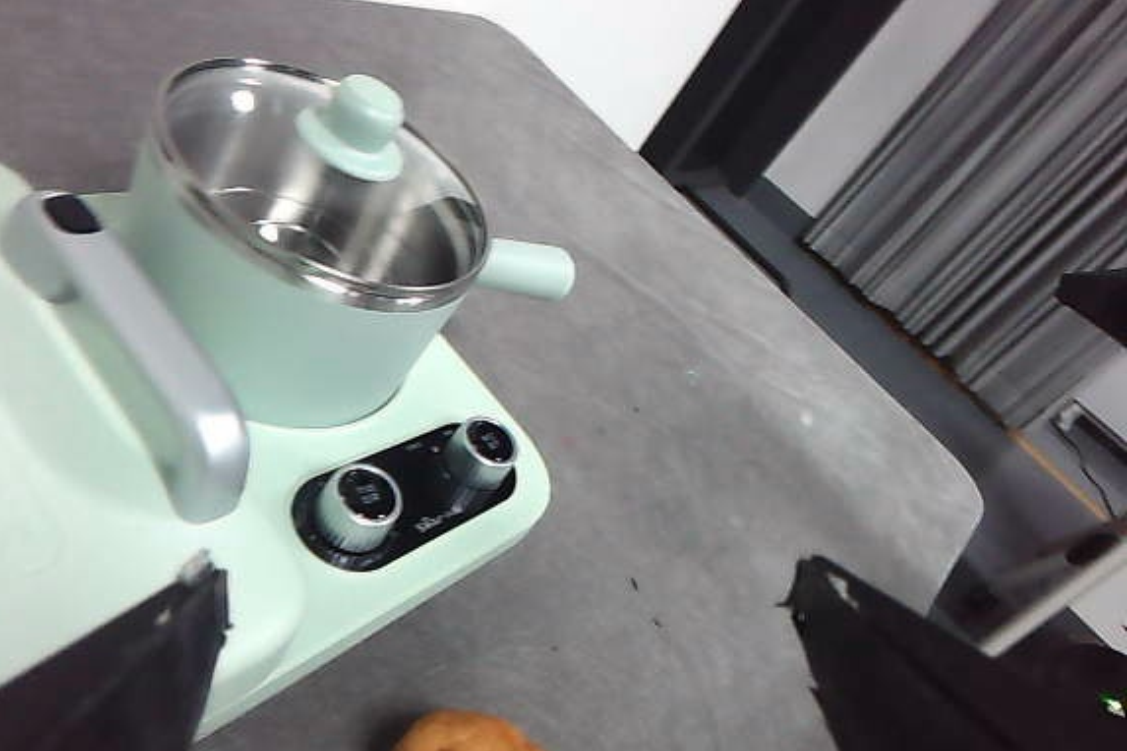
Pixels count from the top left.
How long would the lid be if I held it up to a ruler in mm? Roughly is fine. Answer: 155
